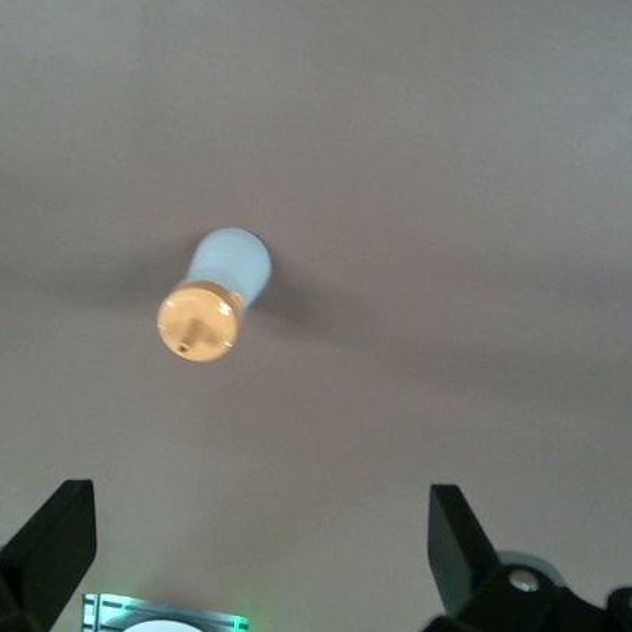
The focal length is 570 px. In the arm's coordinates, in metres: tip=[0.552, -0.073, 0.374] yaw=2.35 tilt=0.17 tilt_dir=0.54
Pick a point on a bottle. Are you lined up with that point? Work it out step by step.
Bottle: pixel (214, 292)
Where the gripper would land: (304, 238)
Gap right in the image ≈ -0.054 m
Gap up in the image ≈ -0.004 m
Image right, in the arm's axes = (cos(yaw), sin(yaw)) = (cos(2.35), sin(2.35)) = (-0.703, 0.711)
Image up, in the arm's axes = (-sin(yaw), cos(yaw)) = (-0.711, -0.703)
Move = gap right · image right + gap up · image up = -0.054 · (-0.703, 0.711) + (-0.004) · (-0.711, -0.703) = (0.041, -0.036) m
New position = tip + move = (0.552, -0.073) + (0.041, -0.036) = (0.593, -0.109) m
Length of the move = √(0.041² + (-0.036)²) = 0.055 m
Lined up (within 0.02 m)? 0.055 ≥ 0.02, so no
